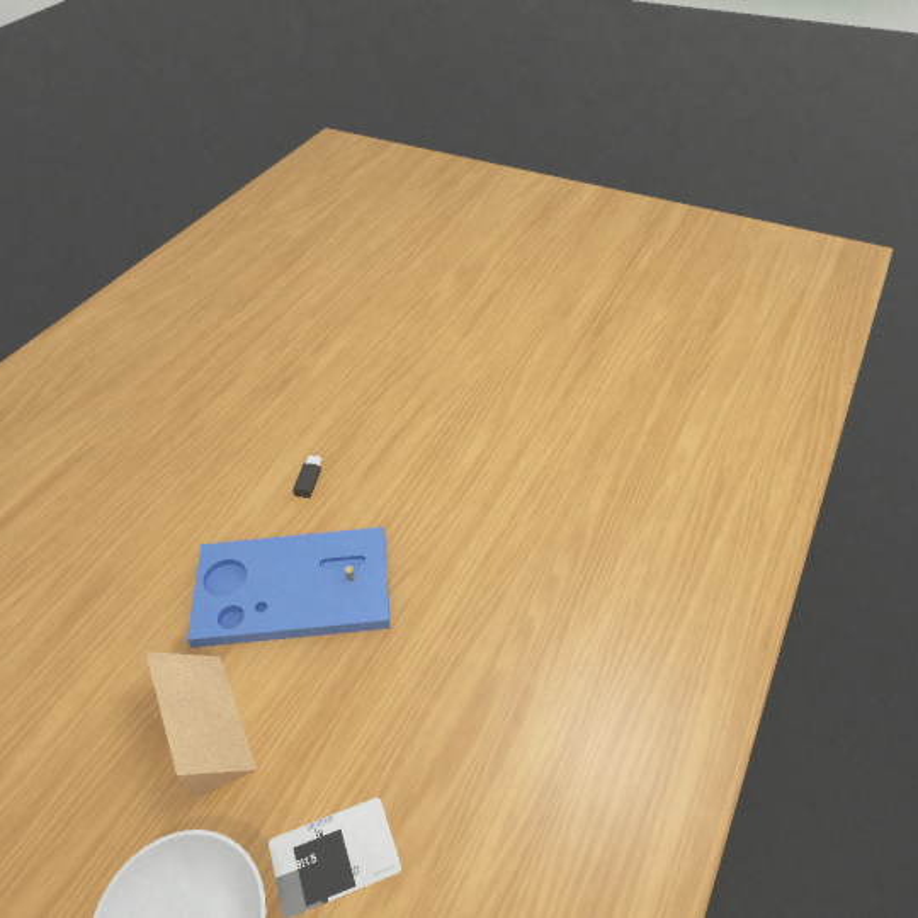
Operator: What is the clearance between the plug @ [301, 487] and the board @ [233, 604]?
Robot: 5.5 centimetres.
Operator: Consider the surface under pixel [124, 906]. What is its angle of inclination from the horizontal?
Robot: 49 deg.
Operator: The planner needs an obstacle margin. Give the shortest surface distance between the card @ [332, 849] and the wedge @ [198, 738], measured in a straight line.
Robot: 5.3 centimetres.
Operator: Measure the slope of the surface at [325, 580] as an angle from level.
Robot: 0 deg.
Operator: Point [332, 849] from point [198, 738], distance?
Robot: 12.9 centimetres.
